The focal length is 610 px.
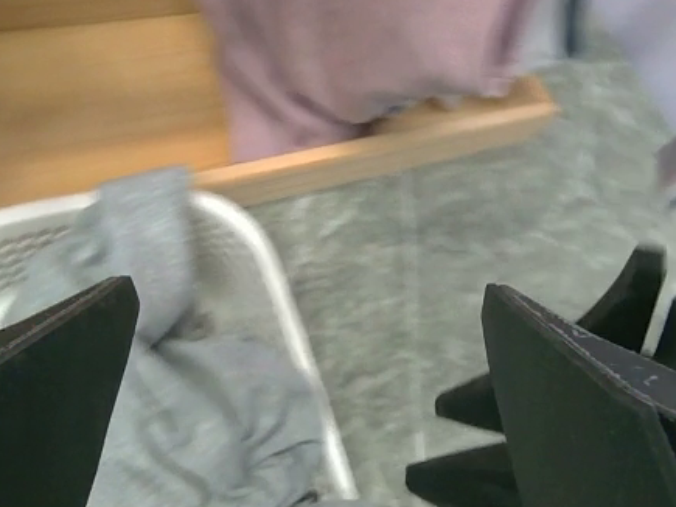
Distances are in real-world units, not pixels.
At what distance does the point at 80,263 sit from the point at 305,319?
204 millimetres

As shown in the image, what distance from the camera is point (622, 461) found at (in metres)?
0.079

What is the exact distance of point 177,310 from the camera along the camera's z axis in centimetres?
37.4

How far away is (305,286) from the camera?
1.701ft

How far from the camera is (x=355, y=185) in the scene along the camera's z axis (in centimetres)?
57.6

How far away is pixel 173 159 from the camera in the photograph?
52.5 centimetres

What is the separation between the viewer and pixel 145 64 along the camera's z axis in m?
0.559

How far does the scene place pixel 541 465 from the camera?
4.33 inches

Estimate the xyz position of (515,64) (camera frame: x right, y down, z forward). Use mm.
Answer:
(100, -107, 339)

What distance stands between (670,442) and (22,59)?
23.07 inches

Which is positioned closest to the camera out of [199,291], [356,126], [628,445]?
[628,445]

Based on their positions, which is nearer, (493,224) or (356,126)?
(356,126)

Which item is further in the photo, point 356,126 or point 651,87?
point 651,87

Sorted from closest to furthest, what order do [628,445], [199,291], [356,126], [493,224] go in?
1. [628,445]
2. [199,291]
3. [356,126]
4. [493,224]

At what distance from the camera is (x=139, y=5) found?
56.3cm

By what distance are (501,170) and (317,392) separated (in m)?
0.354

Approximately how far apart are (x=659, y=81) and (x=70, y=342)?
0.852 metres

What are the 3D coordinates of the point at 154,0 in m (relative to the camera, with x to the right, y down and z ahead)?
(-0.176, -0.242, 0.567)

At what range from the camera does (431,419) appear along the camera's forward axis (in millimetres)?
503

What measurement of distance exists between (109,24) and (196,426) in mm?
414

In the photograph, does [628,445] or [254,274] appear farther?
[254,274]

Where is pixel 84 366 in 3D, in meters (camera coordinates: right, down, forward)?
(-0.051, 0.022, 0.121)

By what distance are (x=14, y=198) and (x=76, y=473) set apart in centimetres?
41.6
